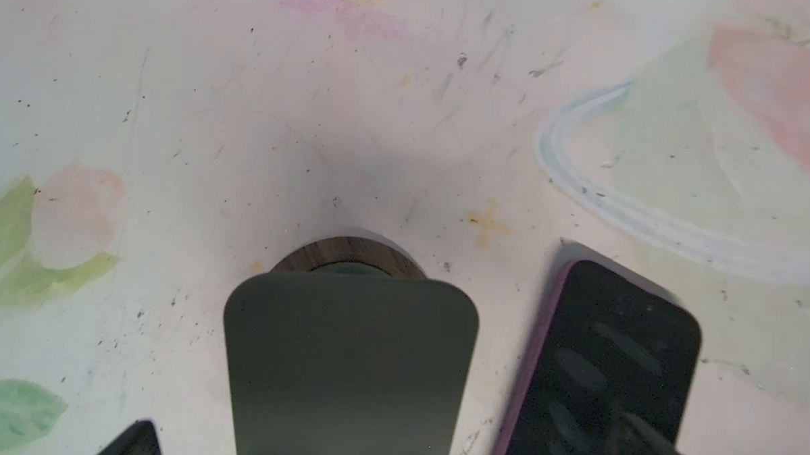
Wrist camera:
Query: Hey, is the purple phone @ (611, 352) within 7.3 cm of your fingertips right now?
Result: No
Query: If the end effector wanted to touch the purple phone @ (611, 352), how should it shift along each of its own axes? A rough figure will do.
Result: 11 cm right, then 8 cm down, then 9 cm forward
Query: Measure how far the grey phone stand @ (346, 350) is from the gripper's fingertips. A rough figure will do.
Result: 3 cm
